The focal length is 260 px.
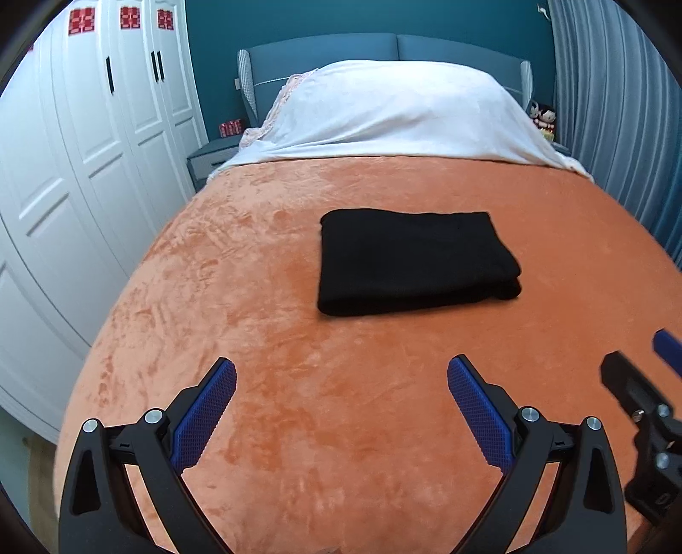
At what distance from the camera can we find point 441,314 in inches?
15.00

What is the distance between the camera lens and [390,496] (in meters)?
0.215

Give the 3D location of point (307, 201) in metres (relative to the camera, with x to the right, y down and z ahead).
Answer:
(-0.092, -0.232, 0.676)

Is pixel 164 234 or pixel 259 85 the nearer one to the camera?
pixel 164 234

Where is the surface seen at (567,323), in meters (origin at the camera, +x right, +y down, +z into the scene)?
(0.393, 0.060, 0.340)

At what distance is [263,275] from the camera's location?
47.5cm

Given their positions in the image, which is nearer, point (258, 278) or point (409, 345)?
point (409, 345)

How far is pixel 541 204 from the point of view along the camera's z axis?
64.3cm

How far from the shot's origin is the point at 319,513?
0.673 ft

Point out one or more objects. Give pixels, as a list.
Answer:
- headboard (384, 56)

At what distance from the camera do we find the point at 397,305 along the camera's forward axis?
0.380m

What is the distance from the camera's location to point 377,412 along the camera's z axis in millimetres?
288

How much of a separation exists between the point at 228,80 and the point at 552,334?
8.030 ft

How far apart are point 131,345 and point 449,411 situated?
52.5cm

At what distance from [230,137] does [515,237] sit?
7.134ft

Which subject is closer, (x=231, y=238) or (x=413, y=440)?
(x=413, y=440)

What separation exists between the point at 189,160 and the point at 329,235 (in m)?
1.916

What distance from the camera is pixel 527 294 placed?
39.6 centimetres
